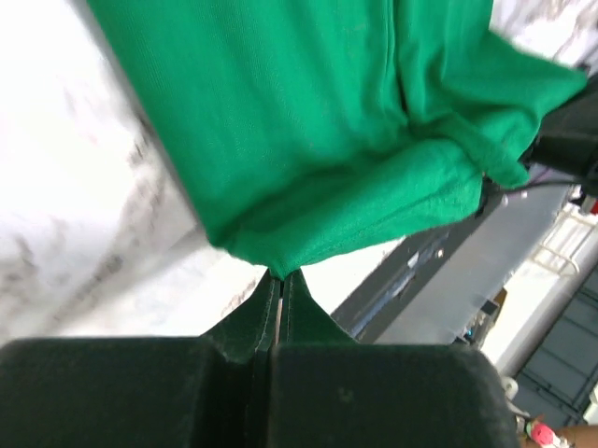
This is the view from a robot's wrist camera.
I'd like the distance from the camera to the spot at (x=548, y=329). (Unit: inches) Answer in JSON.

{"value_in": 80.4}

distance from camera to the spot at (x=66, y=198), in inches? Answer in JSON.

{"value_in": 4.5}

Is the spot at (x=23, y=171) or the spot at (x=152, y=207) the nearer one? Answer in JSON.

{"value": "spot at (x=23, y=171)"}

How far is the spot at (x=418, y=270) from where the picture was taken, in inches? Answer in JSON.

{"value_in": 14.7}

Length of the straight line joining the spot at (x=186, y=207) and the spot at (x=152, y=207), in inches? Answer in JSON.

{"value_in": 0.6}

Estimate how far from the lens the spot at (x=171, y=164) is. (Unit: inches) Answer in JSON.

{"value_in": 5.2}

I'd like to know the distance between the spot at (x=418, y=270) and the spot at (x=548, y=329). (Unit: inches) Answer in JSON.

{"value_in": 85.2}

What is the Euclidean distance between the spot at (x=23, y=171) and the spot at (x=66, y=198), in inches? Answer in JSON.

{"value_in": 0.6}

